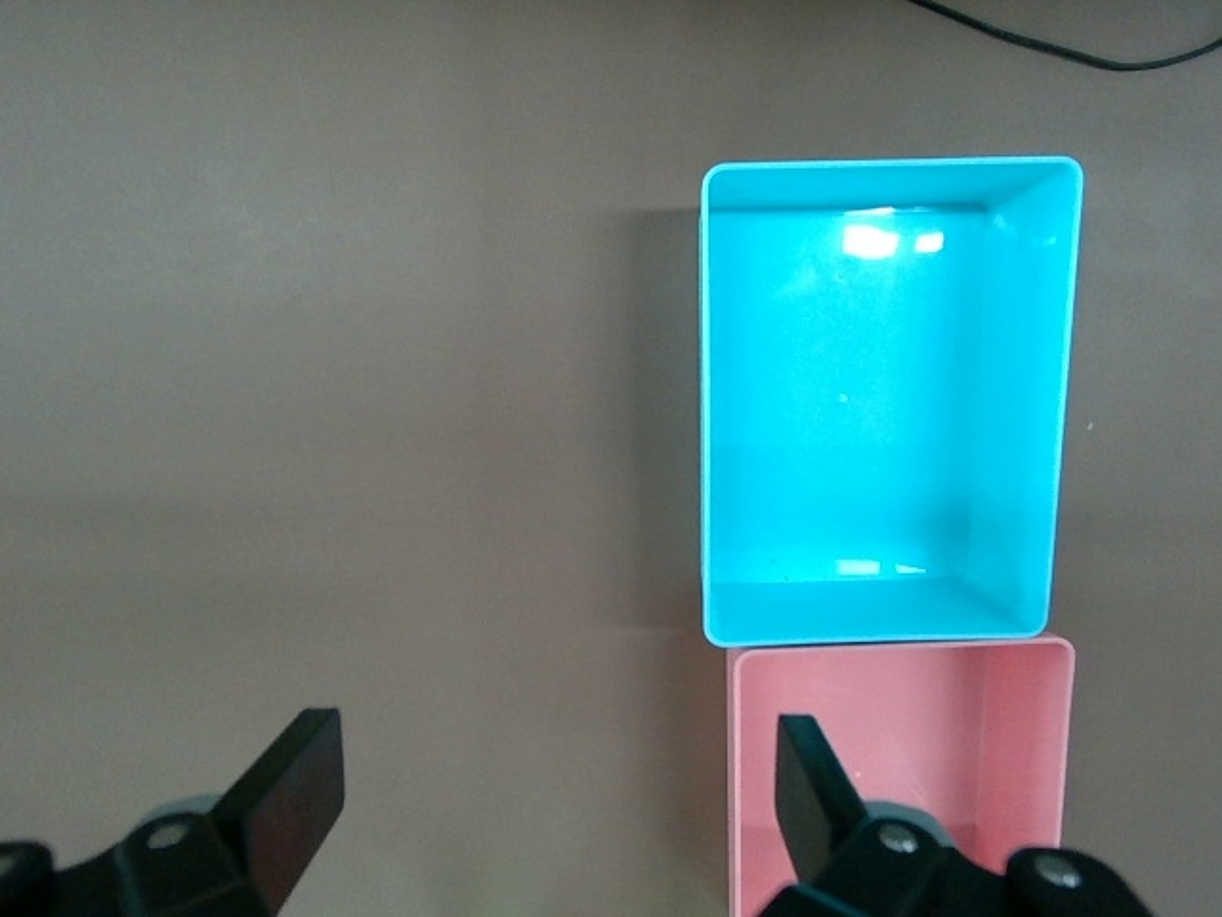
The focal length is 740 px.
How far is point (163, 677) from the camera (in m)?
0.615
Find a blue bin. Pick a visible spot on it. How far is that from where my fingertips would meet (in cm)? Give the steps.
Where the fingertips would meet: at (567, 730), depth ≈ 16.4 cm
Blue bin: at (888, 300), depth ≈ 56.9 cm
Forward = object depth - fingertip depth = 56.9 - 16.4 = 40.5 cm
Right of the fingertips ≈ 22.1 cm
Down from the fingertips ≈ -18.4 cm
Total distance = √(forward² + right² + down²) = √(40.5² + 22.1² + (-18.4)²) = 49.7 cm
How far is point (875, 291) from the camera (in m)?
0.567
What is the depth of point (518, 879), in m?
0.650
